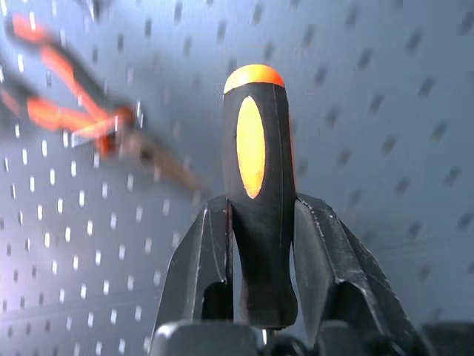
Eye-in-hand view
What is the real-world size of the screwdriver at pixel (255, 186) at its longest (centimetres)? Digits only.
=> 8.8
What distance separates the screwdriver at pixel (255, 186) from the camera (centimetres)? Digits only.
=> 9.0
will need to grip the screwdriver at pixel (255, 186), how wide is it
[centimetres] Digits only.
=> 2.1
